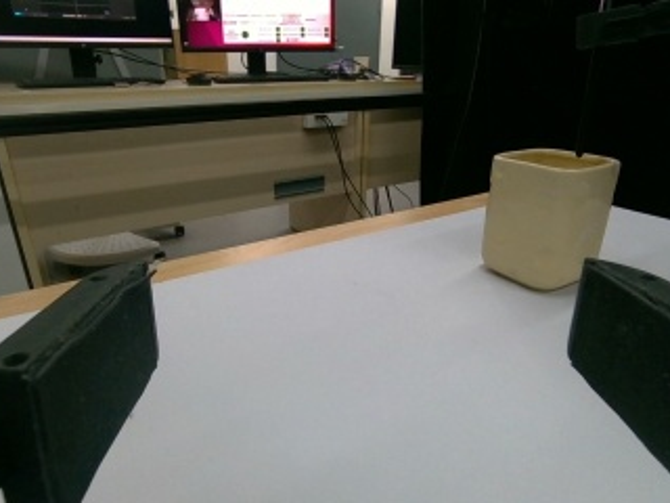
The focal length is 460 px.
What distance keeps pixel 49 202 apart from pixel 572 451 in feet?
4.605

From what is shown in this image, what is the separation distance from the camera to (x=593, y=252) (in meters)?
0.409

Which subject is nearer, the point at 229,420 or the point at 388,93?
the point at 229,420

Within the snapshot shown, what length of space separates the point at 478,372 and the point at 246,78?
1625mm

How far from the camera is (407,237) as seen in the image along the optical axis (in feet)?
1.740

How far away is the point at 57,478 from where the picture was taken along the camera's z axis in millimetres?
60

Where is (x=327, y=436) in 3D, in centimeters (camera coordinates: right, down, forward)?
(-0.4, 10.0, 24.6)

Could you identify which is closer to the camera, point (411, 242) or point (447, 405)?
point (447, 405)

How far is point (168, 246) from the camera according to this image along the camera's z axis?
210.0 cm

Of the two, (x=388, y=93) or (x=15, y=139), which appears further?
(x=388, y=93)

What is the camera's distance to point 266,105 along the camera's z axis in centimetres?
117.3

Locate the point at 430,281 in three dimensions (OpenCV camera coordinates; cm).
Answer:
(8.7, 2.8, 42.3)

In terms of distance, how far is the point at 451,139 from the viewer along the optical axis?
1.543 metres

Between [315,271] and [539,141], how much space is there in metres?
1.108

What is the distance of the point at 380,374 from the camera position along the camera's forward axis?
29.6 cm

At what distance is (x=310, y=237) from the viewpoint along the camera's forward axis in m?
0.586

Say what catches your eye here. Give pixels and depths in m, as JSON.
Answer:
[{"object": "light wooden desk", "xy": [183, 158], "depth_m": 1.415}]

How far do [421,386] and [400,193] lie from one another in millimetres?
1809
